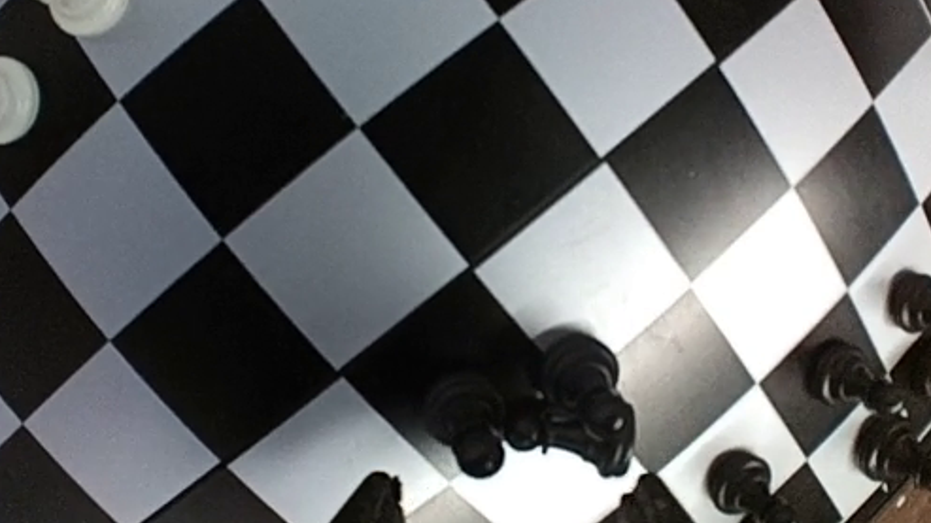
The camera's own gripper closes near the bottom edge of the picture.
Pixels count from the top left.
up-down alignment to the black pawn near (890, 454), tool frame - down: 3.3 cm
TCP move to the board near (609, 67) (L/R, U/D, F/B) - right: 1.8 cm, up: 5.7 cm, forward: 5.2 cm
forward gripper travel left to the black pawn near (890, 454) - 2.9 cm
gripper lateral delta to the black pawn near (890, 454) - right: 9.7 cm
